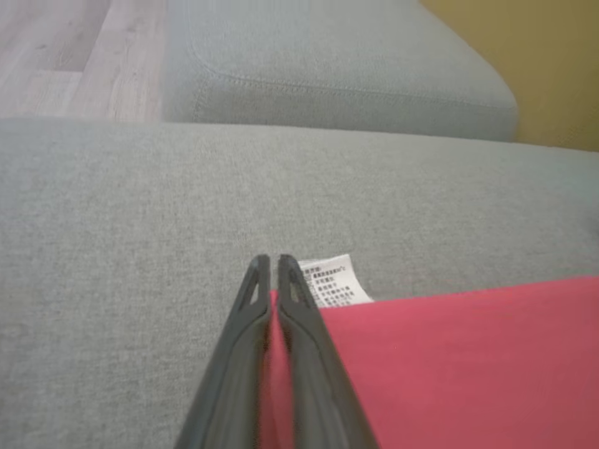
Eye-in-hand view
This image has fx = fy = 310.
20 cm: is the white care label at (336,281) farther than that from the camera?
no
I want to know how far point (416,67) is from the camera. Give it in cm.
Close to 45.1 cm.
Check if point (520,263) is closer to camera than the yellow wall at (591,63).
yes
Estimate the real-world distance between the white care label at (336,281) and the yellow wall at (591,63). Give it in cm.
I'd say 59.6 cm.
